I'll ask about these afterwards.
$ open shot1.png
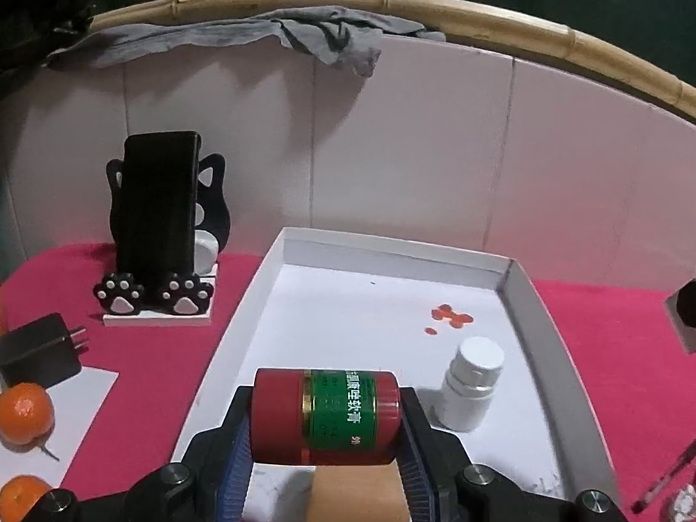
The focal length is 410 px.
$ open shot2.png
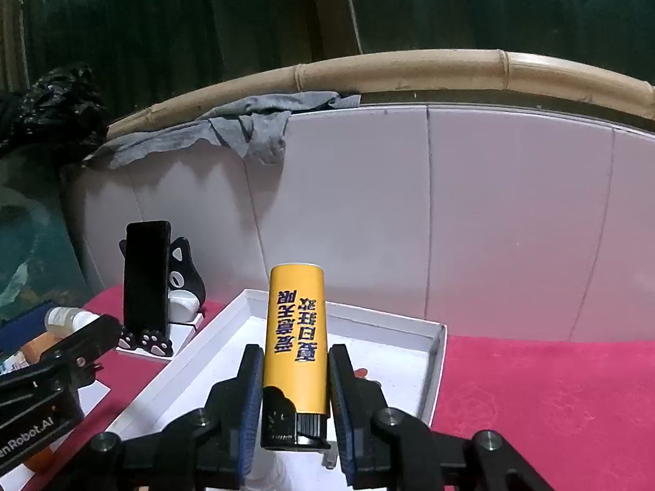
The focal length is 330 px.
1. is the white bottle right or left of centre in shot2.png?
Left.
